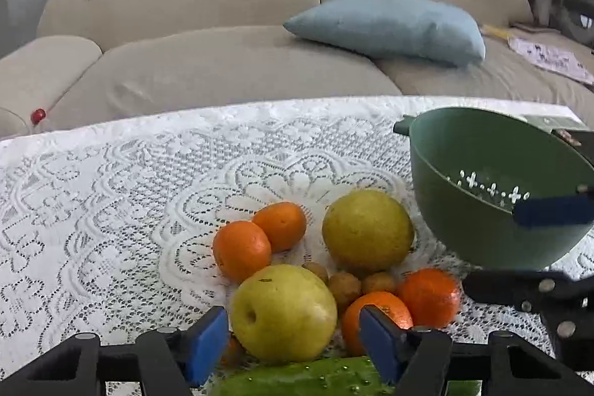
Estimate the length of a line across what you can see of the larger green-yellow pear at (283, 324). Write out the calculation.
Physical size ≈ 5.7 cm
Edges: (278, 264), (287, 362)
Size in pixels = √((287 − 278)² + (362 − 264)²) = 98 px
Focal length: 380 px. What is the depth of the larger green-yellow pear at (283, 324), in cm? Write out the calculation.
Depth = focal length × physical size / size in pixels = 380 × 5.7 / 98 = 22.1 cm
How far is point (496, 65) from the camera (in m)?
0.77
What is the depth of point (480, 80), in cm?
70.0
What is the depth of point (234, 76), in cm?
64.7
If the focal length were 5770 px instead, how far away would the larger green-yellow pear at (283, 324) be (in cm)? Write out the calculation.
Depth = focal length × physical size / size in pixels = 5770 × 5.7 / 98 = 335.6 cm
